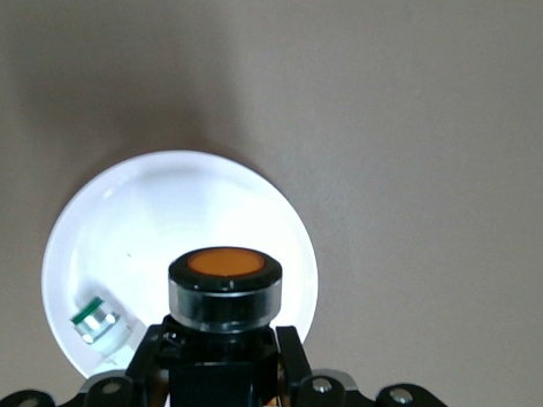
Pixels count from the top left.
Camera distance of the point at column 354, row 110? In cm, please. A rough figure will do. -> roughly 31 centimetres
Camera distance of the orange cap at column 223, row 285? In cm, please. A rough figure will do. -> roughly 12 centimetres
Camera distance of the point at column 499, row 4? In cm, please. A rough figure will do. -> roughly 31 centimetres
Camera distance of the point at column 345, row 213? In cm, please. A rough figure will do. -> roughly 32 centimetres
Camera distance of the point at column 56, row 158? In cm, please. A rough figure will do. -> roughly 29 centimetres
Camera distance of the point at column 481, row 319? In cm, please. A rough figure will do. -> roughly 34 centimetres
